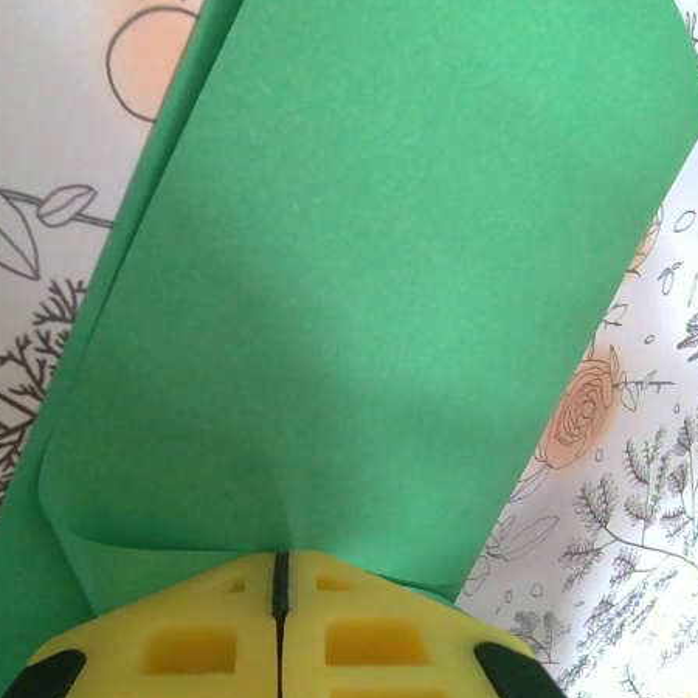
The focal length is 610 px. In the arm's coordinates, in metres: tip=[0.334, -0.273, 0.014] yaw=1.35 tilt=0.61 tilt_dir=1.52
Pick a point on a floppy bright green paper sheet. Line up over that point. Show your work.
Floppy bright green paper sheet: pixel (363, 262)
Spot straight below the gripper: (275, 575)
Gap right in the image ≈ 0.014 m
Gap up in the image ≈ 0.048 m
Image right, in the arm's axes = (cos(yaw), sin(yaw)) = (cos(1.35), sin(1.35)) = (0.219, 0.976)
Image up, in the arm's axes = (-sin(yaw), cos(yaw)) = (-0.976, 0.219)
Move = gap right × image right + gap up × image up = 0.014 × (0.219, 0.976) + 0.048 × (-0.976, 0.219) = (-0.044, 0.024) m
Target = tip + move = (0.334, -0.273) + (-0.044, 0.024) = (0.290, -0.249) m
Length of the move = √((-0.044)² + 0.024²) = 0.050 m
Lined up before the move (within 0.02 m)? 0.050 ≥ 0.02, so no
